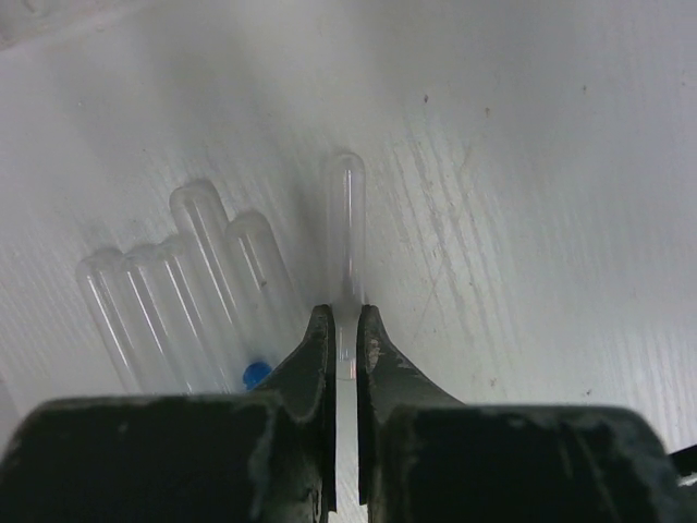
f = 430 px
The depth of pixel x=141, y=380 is fifteen centimetres.
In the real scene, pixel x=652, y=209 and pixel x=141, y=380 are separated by twenty centimetres, point to point.
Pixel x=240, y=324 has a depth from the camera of fifteen centimetres.
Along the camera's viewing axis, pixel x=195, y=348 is fifteen centimetres out.
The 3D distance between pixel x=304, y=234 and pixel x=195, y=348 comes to six centimetres.
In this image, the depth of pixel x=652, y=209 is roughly fifteen centimetres.
